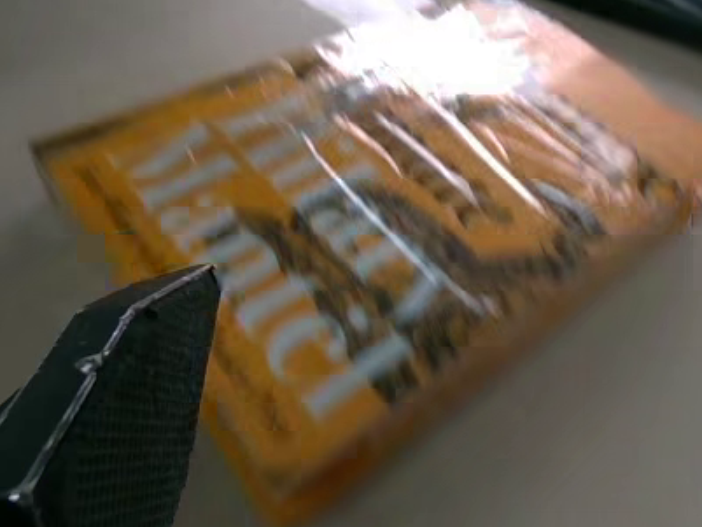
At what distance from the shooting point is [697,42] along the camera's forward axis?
0.319 m

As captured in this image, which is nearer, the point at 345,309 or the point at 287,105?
the point at 345,309

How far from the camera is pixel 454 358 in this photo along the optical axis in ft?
0.584

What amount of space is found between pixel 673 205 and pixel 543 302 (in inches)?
2.72

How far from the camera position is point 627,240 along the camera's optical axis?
0.215m

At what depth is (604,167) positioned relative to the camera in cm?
22.9

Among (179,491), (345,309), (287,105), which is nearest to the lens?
(179,491)

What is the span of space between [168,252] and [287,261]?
0.106 ft

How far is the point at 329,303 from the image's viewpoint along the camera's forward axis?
0.602 ft

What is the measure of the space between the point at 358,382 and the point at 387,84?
0.124 meters

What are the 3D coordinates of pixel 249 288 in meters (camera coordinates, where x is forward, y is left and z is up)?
(0.185, 0.027, -0.006)

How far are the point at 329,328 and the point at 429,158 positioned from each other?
2.99 inches

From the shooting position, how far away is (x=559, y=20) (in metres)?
0.330

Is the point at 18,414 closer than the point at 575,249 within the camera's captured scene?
Yes

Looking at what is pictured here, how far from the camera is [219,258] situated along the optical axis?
0.626 ft

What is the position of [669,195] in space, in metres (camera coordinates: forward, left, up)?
(0.224, -0.108, 0.023)

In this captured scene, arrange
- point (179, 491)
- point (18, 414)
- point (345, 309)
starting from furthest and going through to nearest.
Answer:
point (345, 309), point (179, 491), point (18, 414)

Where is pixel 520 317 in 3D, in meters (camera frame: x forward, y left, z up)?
(0.189, -0.047, -0.015)

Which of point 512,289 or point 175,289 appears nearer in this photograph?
point 175,289

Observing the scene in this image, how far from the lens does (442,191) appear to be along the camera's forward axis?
0.216 m

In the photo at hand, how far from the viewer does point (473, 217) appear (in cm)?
21.0

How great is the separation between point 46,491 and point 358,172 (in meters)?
0.165

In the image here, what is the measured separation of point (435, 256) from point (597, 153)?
8.0 cm
